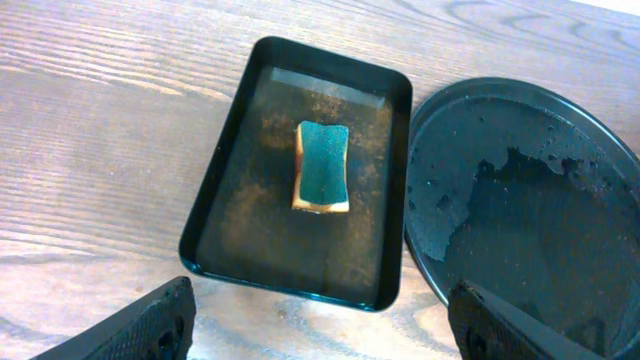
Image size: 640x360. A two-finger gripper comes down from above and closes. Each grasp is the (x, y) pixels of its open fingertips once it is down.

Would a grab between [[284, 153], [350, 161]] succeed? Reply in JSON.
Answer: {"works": true}

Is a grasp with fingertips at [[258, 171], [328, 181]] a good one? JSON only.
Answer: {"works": false, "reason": "finger_hits_object"}

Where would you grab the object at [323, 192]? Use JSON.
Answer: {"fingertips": [[284, 169], [350, 175]]}

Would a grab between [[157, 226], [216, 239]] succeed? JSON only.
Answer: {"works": false, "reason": "off_balance"}

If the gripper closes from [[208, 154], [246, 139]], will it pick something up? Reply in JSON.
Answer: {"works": false, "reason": "off_balance"}

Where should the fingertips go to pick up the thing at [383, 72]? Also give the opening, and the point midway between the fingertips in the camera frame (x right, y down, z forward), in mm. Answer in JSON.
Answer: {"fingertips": [[207, 142], [247, 150]], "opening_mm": 40, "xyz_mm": [-97, -34, 331]}

